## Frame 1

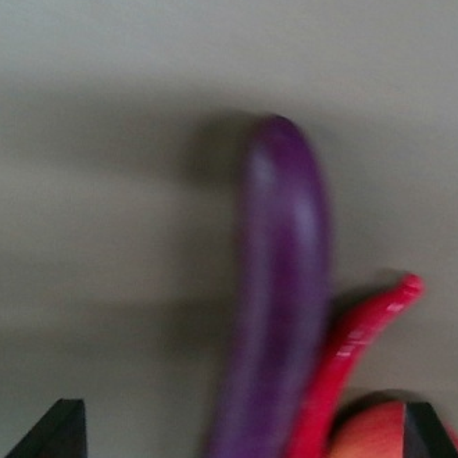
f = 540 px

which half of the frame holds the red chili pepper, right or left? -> right
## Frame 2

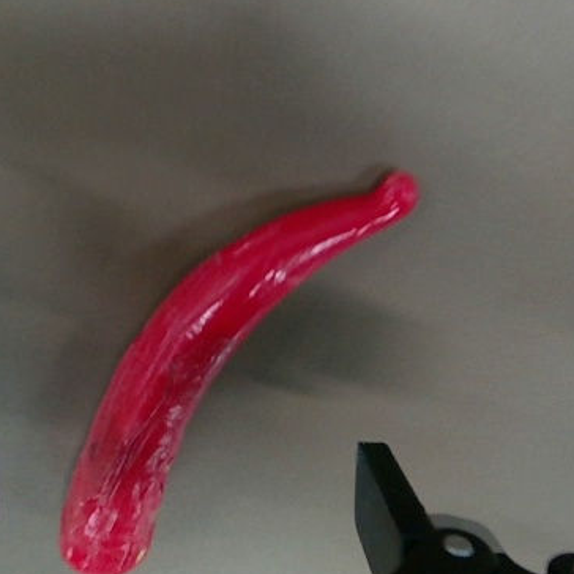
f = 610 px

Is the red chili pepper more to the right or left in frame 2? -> left
